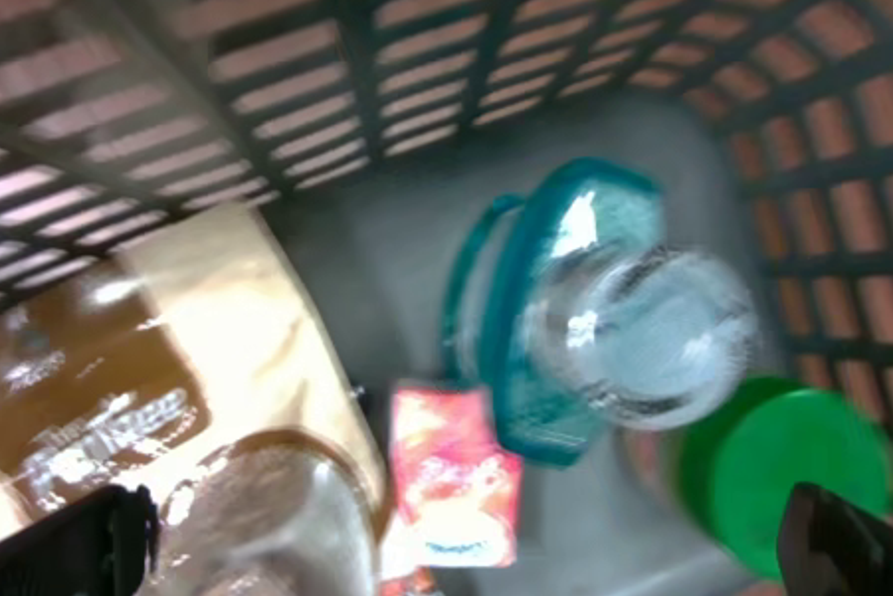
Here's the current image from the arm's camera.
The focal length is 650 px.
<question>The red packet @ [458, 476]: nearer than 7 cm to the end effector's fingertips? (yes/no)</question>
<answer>no</answer>
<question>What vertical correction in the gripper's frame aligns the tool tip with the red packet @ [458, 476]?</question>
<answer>down by 10.1 cm</answer>
